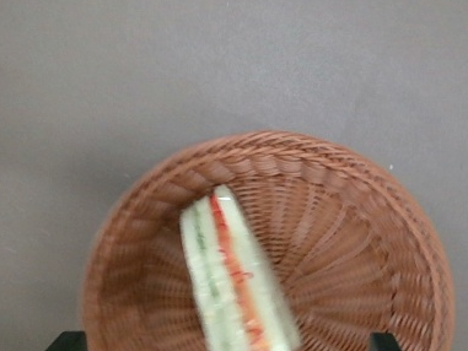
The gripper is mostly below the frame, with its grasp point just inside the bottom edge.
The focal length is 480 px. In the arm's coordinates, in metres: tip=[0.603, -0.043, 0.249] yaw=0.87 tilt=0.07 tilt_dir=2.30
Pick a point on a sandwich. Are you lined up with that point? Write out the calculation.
Sandwich: at (237, 287)
Going straight down, the gripper lands at: (247, 235)
Offset right in the image ≈ -0.006 m
Offset up in the image ≈ -0.031 m
Image right, in the arm's axes = (cos(yaw), sin(yaw)) = (cos(0.87), sin(0.87)) = (0.645, 0.764)
Image up, in the arm's axes = (-sin(yaw), cos(yaw)) = (-0.764, 0.645)
Move = offset right · image right + offset up · image up = -0.006 · (0.645, 0.764) + (-0.031) · (-0.764, 0.645) = (0.020, -0.025) m
Goal = tip + move = (0.603, -0.043) + (0.020, -0.025) = (0.623, -0.068) m
Distance to move = √(0.020² + (-0.025)²) = 0.032 m
Lined up (within 0.02 m)? 0.032 ≥ 0.02, so no
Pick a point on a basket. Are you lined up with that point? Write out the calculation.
Basket: at (376, 255)
Going straight down, the gripper lands at: (247, 235)
Offset right in the image ≈ 0.110 m
Offset up in the image ≈ -0.031 m
Image right, in the arm's axes = (cos(yaw), sin(yaw)) = (cos(0.87), sin(0.87)) = (0.645, 0.764)
Image up, in the arm's axes = (-sin(yaw), cos(yaw)) = (-0.764, 0.645)
Move = offset right · image right + offset up · image up = 0.110 · (0.645, 0.764) + (-0.031) · (-0.764, 0.645) = (0.095, 0.064) m
Goal = tip + move = (0.603, -0.043) + (0.095, 0.064) = (0.698, 0.021) m
Distance to move = √(0.095² + 0.064²) = 0.115 m
Lined up (within 0.02 m)? 0.115 ≥ 0.02, so no
